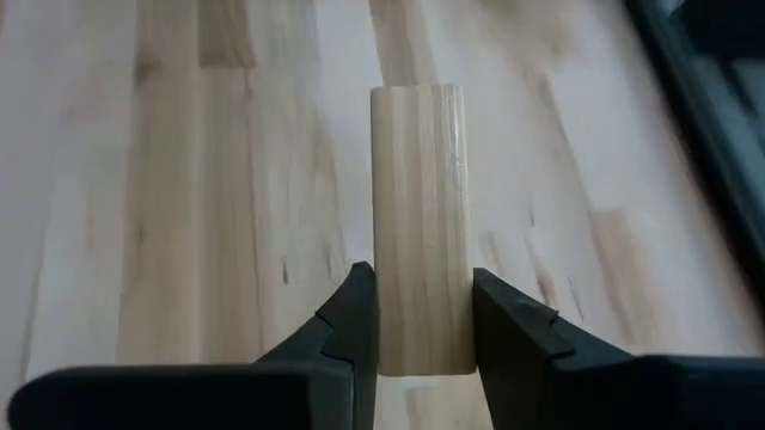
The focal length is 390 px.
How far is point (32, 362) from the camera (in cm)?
20.5
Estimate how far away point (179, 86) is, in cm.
27.0
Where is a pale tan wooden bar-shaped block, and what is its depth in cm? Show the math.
Position in the image: (417, 227)
Endpoints: (416, 86), (427, 376)
Size in pixels = √((427 - 416)² + (376 - 86)²) = 290 px
Actual size ≈ 7.7 cm
Distance = focal length × actual size / size in pixels = 390 × 7.7 / 290 = 10.4 cm
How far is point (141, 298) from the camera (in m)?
0.222
